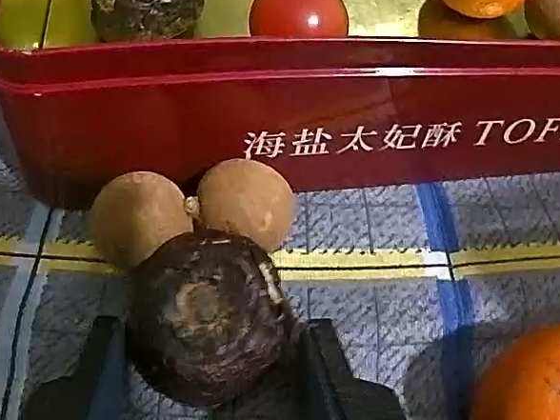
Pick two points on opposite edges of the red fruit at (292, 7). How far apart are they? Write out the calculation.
Real size ≈ 2.9 cm
Edges: (250, 7), (345, 7)
Size in pixels = 345 − 250 = 95 px
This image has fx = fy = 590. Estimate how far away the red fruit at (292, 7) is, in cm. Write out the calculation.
Distance = focal length × real size ÷ size in pixels = 590 × 2.9 ÷ 95 = 18.0 cm
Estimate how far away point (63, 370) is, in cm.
12.5
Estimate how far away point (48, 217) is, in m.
0.151
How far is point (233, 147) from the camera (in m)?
0.138
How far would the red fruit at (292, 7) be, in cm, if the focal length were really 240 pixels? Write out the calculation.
Distance = focal length × real size ÷ size in pixels = 240 × 2.9 ÷ 95 = 7.3 cm
